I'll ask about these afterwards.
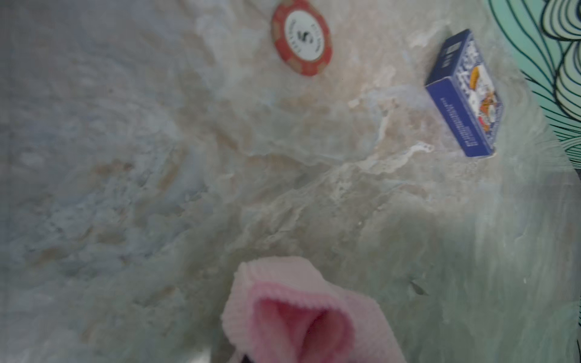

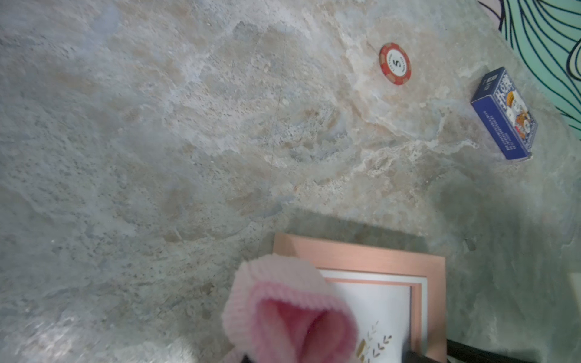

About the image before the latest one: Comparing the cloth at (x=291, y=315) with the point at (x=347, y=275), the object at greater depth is the point at (x=347, y=275).
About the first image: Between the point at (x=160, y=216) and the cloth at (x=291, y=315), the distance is 65 mm.
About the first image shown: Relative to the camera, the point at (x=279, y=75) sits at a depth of 113 mm.
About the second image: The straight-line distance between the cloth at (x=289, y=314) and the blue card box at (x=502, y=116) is 309 mm.
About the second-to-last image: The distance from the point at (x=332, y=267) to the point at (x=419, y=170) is 110 mm.
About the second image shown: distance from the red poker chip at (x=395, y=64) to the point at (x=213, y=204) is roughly 209 mm
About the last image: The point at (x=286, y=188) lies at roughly 144 mm from the camera.
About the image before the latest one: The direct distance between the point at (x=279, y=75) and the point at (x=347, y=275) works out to 121 mm.
